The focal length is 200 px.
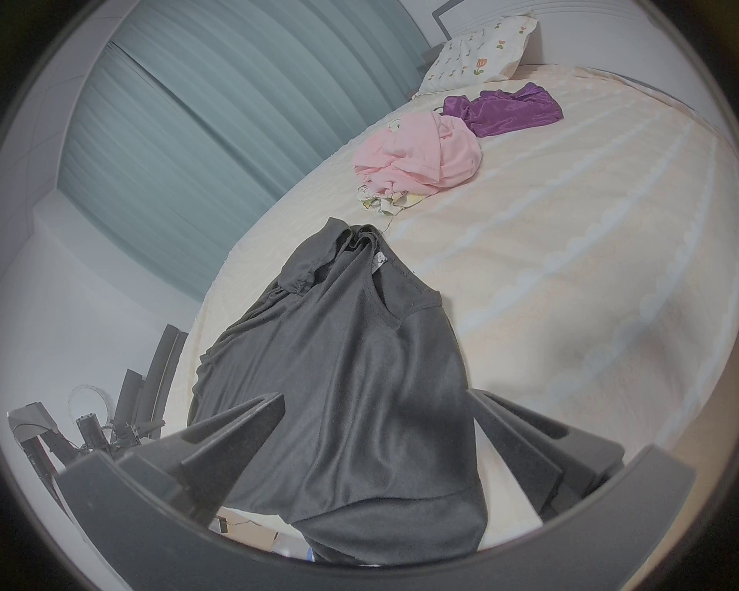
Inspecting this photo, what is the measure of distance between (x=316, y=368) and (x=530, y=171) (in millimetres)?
349

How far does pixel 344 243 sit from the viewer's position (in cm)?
27.5

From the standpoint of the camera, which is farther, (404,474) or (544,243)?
(544,243)

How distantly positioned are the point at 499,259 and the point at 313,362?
216 mm

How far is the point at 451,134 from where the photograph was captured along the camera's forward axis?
212mm

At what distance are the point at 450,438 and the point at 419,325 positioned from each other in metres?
0.085

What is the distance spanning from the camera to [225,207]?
4.527ft

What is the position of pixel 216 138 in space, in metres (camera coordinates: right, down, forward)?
(-1.106, -1.143, 0.972)

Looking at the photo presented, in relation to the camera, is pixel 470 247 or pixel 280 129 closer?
pixel 470 247

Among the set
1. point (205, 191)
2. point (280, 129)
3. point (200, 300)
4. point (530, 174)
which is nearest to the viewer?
point (530, 174)

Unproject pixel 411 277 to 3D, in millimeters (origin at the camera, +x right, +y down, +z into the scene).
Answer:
(43, -18, 200)

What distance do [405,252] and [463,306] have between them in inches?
3.91

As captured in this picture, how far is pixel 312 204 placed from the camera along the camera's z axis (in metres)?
0.577

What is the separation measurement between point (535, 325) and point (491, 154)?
0.911 feet

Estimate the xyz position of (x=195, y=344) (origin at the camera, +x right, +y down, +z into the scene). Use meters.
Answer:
(-0.667, 0.188, 0.603)

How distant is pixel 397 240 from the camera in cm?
24.8

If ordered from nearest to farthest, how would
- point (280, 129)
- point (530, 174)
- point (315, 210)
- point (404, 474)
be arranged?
point (404, 474) → point (530, 174) → point (315, 210) → point (280, 129)

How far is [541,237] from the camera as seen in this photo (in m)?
0.139

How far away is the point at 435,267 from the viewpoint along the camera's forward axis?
0.635 feet

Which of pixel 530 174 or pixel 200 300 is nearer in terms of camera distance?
pixel 530 174

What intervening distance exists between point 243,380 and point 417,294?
0.306 m

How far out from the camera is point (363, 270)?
24.5cm

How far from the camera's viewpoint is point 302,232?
0.477 m
